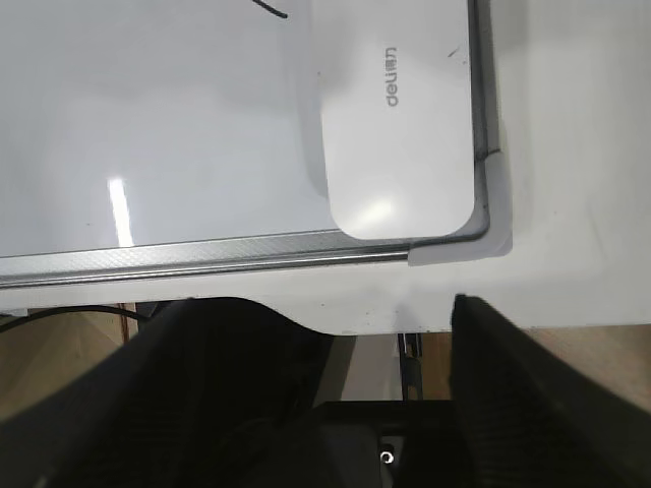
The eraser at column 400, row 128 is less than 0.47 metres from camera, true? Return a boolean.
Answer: true
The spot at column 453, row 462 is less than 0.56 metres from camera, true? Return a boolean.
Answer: true
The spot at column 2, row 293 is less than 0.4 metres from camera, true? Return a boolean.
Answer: true
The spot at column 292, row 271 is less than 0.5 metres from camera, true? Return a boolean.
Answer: true
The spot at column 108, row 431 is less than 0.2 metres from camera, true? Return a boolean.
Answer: true
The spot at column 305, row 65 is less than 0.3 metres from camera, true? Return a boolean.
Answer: true
